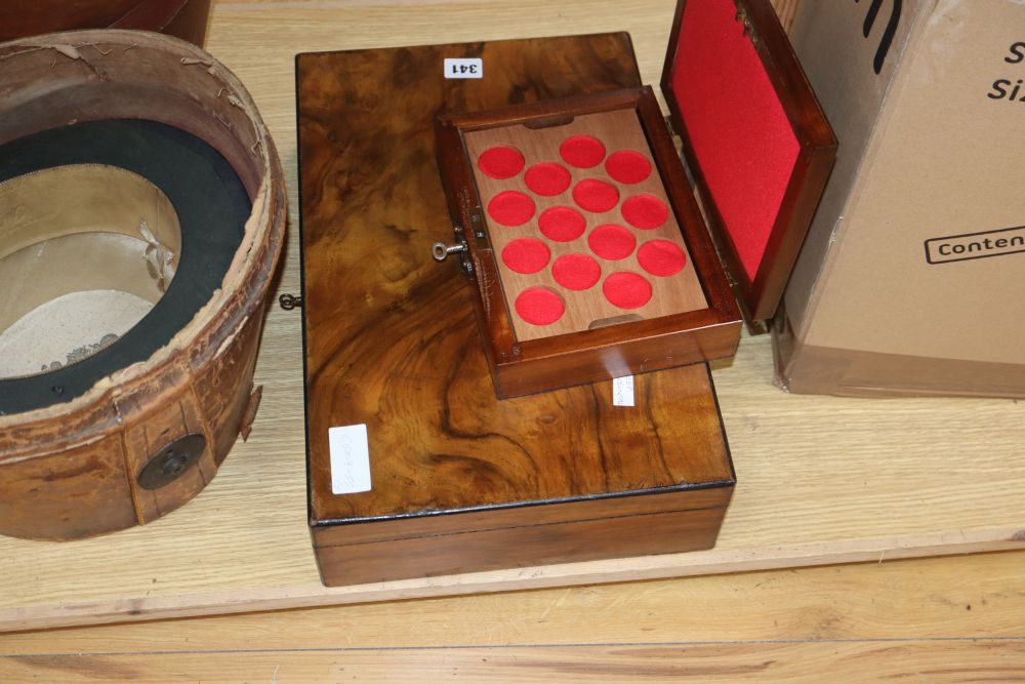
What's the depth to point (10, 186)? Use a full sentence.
Along the camera's viewing axis, point (10, 186) is 110.4 cm out.

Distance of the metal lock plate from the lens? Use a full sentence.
The metal lock plate is at a depth of 103.9 cm.

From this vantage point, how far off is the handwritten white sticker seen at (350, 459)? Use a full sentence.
The handwritten white sticker seen at (350, 459) sits 104.5 cm from the camera.

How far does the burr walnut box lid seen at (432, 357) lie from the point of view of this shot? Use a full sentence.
The distance between the camera and the burr walnut box lid seen at (432, 357) comes out to 108.9 cm.

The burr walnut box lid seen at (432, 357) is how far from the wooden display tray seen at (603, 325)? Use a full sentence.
The burr walnut box lid seen at (432, 357) lies at a distance from the wooden display tray seen at (603, 325) of about 11.1 cm.

